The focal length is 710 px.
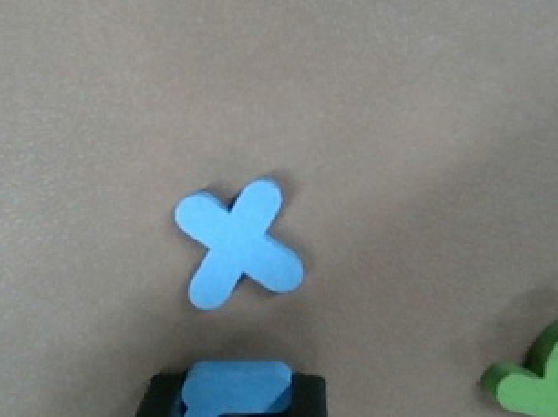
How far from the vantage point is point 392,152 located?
15.2 cm

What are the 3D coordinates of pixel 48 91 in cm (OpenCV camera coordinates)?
(-4.9, -2.5, 14.8)

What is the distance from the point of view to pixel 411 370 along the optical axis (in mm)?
160

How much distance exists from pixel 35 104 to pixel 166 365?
63mm

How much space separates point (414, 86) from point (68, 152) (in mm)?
75

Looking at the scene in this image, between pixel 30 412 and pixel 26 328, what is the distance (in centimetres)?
1.9

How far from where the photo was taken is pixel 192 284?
14.7 centimetres

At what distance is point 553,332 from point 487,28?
2.68 inches

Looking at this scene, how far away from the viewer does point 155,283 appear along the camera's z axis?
15.5cm

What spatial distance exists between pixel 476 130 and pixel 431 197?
0.018 meters

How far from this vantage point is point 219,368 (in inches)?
6.02

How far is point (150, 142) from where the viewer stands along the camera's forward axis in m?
0.151

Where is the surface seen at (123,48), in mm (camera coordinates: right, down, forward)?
(-33, -34, 148)

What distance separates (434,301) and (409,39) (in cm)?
5.8

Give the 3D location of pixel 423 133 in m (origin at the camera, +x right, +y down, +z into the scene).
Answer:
(0.031, -0.016, 0.152)

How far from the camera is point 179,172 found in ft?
0.498

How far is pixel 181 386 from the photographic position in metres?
0.154

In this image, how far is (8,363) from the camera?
0.157m
